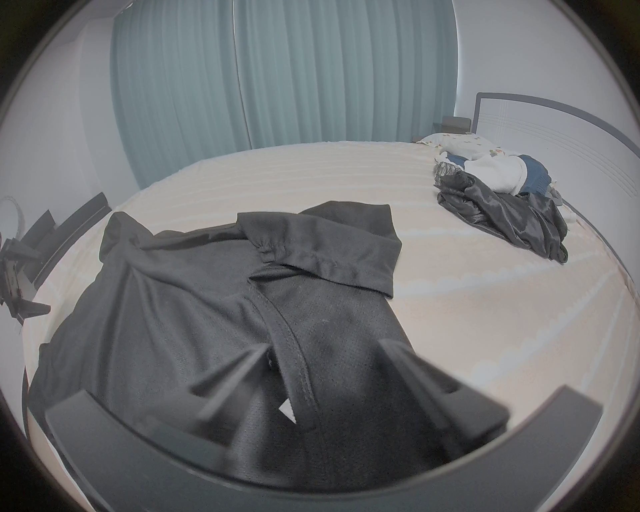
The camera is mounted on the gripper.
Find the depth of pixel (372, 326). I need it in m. 0.085 m
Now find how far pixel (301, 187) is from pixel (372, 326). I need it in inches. 11.3 in
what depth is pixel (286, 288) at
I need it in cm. 11.3 cm
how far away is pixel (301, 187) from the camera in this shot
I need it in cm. 31.1 cm
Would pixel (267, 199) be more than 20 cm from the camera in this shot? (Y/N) Y
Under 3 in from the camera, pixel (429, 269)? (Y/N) N
